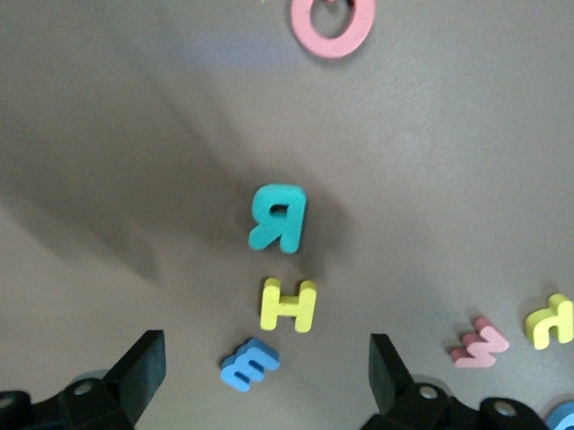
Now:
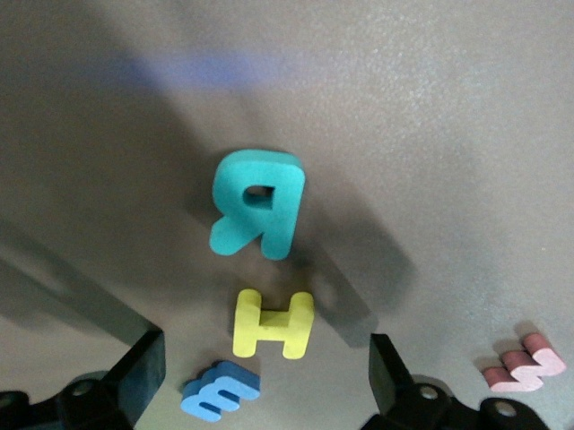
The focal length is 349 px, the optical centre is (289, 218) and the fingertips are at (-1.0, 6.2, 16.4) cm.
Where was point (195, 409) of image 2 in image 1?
[231, 379]
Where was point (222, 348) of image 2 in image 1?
[252, 325]
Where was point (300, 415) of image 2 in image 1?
[310, 385]
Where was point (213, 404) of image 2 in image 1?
[244, 374]
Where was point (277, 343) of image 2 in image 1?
[291, 318]
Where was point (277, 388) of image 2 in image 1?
[292, 358]
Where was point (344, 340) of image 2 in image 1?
[339, 317]
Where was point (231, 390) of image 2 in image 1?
[258, 360]
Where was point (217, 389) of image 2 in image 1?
[248, 359]
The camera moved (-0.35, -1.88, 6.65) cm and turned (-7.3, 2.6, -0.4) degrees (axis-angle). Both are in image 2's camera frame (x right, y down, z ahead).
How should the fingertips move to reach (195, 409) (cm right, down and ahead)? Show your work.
In image 1: (231, 379)
Lens distortion: small
With the camera's turn undone = (231, 379) rotated by (7.3, -2.6, 0.4) degrees = (217, 328)
Parallax in y = 328 - 409 = -81 px
Pixels from centre = 328 - 218 = 110 px
Depth = (focal length · move down - pixels from centre · move ahead) / parallax = (349 · (-1.88) - 110 · 6.65) / (-81) = (-656.12 - 731.5) / (-81) = -1387.62 / (-81) = 17.1 cm
Right of the camera = (x - centre x) · depth / focal length = (195 - 289) · 17.1 / 349 = -4.6 cm
Down from the camera = (y - centre y) · depth / focal length = (409 - 218) · 17.1 / 349 = 9.4 cm
Offset = (right, down, depth) - fingertips = (-4.6, 9.4, 17.1) - (-1.0, 6.2, 16.4) = (-3.6, 3.2, 0.7) cm
Between the fingers? no
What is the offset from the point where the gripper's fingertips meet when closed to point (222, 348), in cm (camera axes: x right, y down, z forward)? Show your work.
In image 1: (252, 325)
Lens distortion: small
With the camera's turn undone = (252, 325) rotated by (7.3, -2.6, 0.4) degrees = (237, 278)
Parallax in y = 278 - 348 = -70 px
Pixels from centre = 278 - 218 = 60 px
Depth = (focal length · move down - pixels from centre · move ahead) / parallax = (349 · (-1.88) - 60 · 6.65) / (-70) = (-656.12 - 399) / (-70) = -1055.12 / (-70) = 15.1 cm
Right of the camera = (x - centre x) · depth / focal length = (222 - 289) · 15.1 / 349 = -2.9 cm
Down from the camera = (y - centre y) · depth / focal length = (348 - 218) · 15.1 / 349 = 5.6 cm
Offset = (right, down, depth) - fingertips = (-2.9, 5.6, 15.1) - (-1.0, 6.2, 16.4) = (-1.9, -0.6, -1.3) cm
Between the fingers? yes
